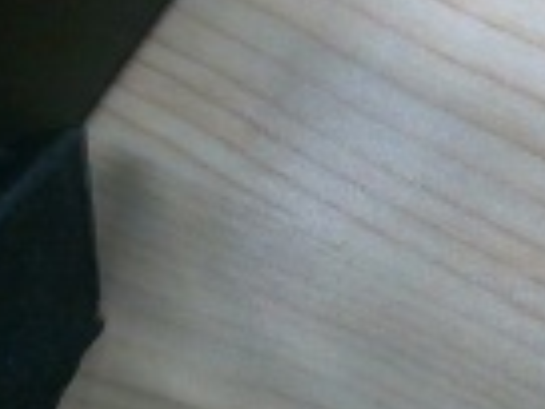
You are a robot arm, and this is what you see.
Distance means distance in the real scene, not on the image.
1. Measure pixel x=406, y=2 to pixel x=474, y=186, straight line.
2.9 centimeters.
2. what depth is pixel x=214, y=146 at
11.1 centimeters.
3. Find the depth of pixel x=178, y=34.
11.9 centimeters.
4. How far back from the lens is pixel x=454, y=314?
10.0 centimeters.
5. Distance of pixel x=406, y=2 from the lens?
11.8 centimeters.
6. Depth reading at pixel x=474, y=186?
10.6 centimeters.
